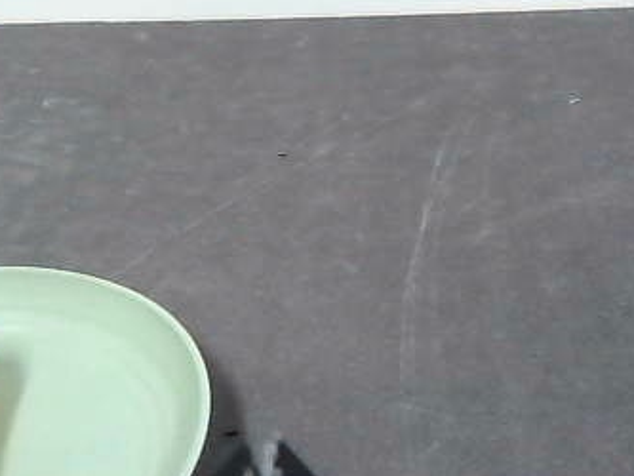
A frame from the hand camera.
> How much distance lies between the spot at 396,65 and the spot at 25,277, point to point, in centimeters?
37.5 cm.
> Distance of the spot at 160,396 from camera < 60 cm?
Yes.
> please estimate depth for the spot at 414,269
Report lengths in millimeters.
406 mm.
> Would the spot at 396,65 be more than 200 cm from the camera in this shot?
No.
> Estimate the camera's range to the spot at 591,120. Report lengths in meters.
0.553 m.
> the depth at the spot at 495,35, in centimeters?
71.3 cm.
